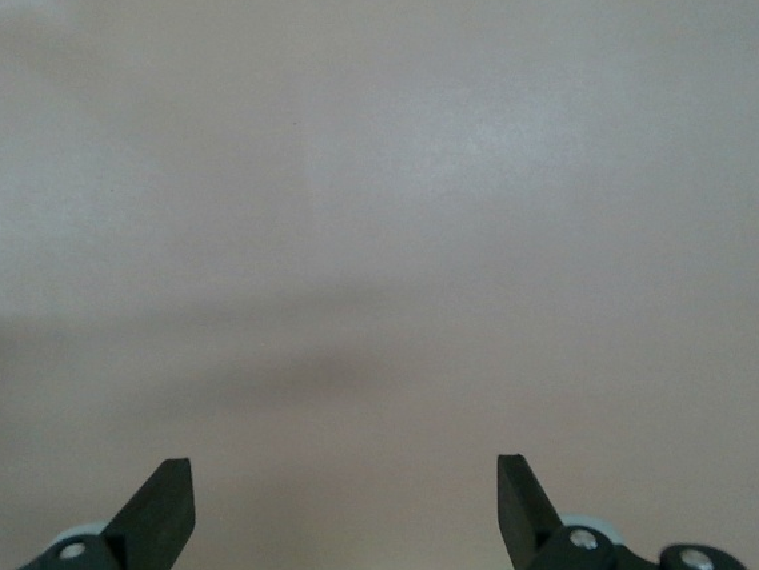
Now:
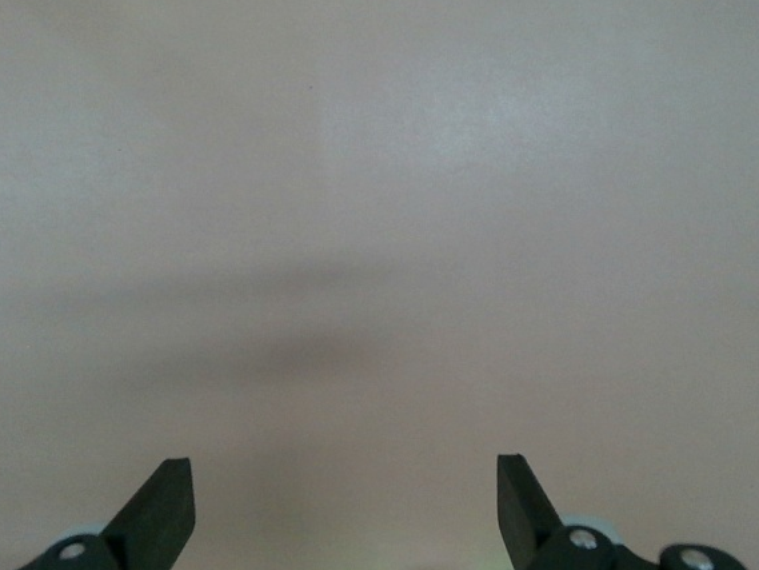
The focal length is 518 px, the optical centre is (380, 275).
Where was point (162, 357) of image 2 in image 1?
[157, 391]
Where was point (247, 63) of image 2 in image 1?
[233, 103]
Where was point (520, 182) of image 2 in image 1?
[502, 207]
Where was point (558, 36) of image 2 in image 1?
[531, 66]
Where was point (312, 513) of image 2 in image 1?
[310, 544]
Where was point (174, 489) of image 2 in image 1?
on the gripper
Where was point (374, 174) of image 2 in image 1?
[358, 204]
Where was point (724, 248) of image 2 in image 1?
[707, 265]
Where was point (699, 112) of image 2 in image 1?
[673, 133]
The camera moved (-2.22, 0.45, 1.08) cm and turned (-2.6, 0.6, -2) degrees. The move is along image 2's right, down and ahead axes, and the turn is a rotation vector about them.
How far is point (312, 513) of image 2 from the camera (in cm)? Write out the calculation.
Same point in image 1: (310, 544)
Lens distortion: small
Corrected for the turn = (310, 544) rotated by (2.6, -0.6, 2) degrees = (297, 513)
Disparity in x = 297 − 312 = -15 px
Pixels from centre = 297 − 380 = -83 px
Depth = (focal length × move right − pixels from centre × move ahead) / disparity = (518 × (-2.22) − (-83) × 1.08) / (-15) = (-1149.96 − (-89.64)) / (-15) = -1060.32 / (-15) = 70.7 cm
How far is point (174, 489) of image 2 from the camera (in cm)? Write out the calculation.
Same point in image 1: it moves with the camera, so can't triangulate
Depth by eye ≈ 13.6 cm
